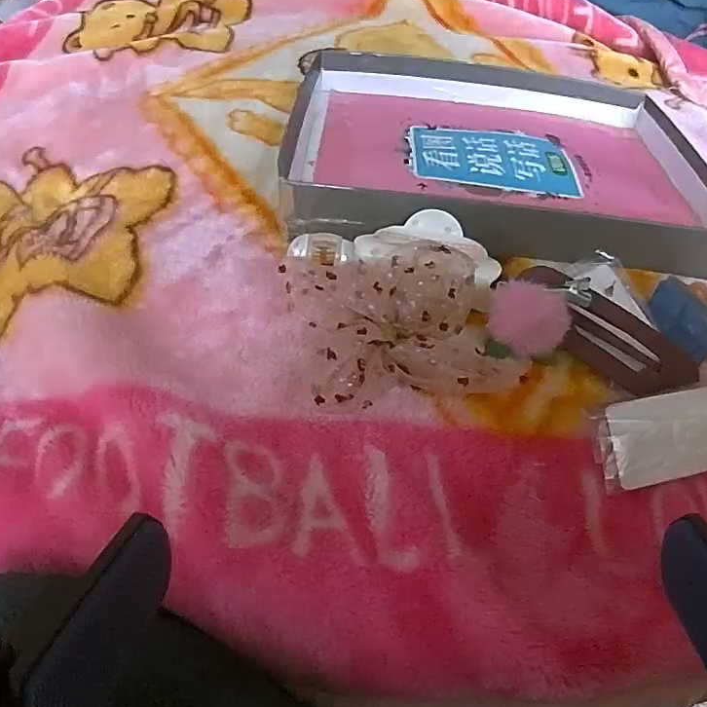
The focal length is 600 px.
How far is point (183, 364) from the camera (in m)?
0.26
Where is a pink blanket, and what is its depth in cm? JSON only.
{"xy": [24, 329], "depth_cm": 26.5}
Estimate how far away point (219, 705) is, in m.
0.16
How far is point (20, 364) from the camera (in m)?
0.26
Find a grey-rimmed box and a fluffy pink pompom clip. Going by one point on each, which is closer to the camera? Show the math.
Grey-rimmed box: at (544, 232), depth ≈ 33.7 cm
Fluffy pink pompom clip: at (528, 316), depth ≈ 27.5 cm
Compare the depths: 27.5 < 33.7
Closer: fluffy pink pompom clip
